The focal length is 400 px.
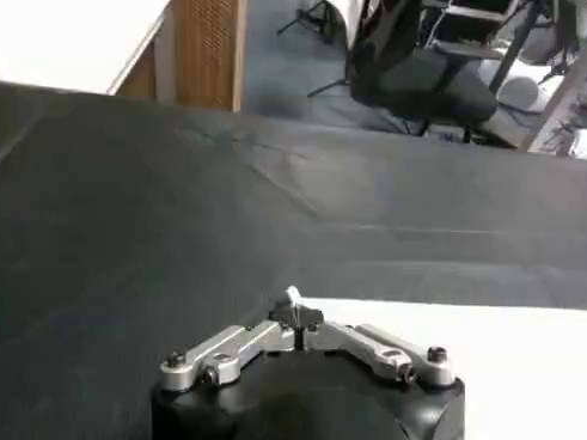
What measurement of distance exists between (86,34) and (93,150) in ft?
0.90

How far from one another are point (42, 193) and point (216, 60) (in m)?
0.69

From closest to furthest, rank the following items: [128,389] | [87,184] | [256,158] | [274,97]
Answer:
[128,389]
[87,184]
[256,158]
[274,97]

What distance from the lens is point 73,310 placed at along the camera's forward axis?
0.21 m

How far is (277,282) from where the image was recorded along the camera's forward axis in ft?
0.79

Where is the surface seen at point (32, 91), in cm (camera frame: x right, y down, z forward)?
(-23.7, -11.7, 34.6)

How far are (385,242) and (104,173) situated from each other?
0.21 m

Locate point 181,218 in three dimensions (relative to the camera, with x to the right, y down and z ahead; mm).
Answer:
(-77, -1, 267)

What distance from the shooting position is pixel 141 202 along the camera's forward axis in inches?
10.66

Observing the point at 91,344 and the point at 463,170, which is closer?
the point at 91,344

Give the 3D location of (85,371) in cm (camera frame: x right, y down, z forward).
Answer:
(-10.1, 7.3, 18.5)

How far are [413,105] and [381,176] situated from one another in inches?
48.49

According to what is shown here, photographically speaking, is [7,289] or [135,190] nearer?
[7,289]

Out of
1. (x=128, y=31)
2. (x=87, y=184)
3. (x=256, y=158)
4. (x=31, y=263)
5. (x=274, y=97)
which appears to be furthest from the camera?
(x=274, y=97)

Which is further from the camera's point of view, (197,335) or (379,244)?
(379,244)

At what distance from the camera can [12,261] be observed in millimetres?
220

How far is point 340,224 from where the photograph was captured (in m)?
0.29

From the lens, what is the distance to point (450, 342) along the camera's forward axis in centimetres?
22.9

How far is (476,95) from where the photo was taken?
56.67 inches

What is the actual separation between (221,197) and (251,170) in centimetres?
4.2

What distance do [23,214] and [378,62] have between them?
1414 mm

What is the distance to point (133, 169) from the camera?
0.967 ft

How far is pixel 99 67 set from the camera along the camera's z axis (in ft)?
1.41
